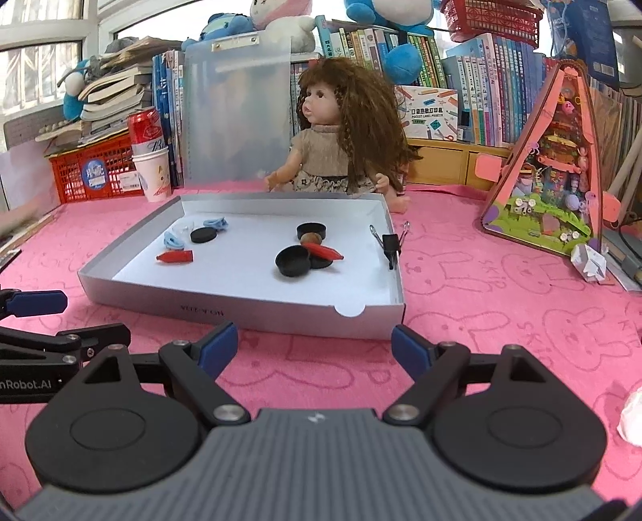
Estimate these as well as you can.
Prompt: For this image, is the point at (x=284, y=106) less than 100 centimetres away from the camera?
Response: Yes

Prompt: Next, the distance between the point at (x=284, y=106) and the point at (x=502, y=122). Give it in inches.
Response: 16.5

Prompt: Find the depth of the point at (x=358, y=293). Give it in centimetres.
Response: 25.5

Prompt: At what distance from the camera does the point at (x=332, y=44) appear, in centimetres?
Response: 46.6

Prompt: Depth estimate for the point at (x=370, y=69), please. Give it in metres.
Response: 0.373

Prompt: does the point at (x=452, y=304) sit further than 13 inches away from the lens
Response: No

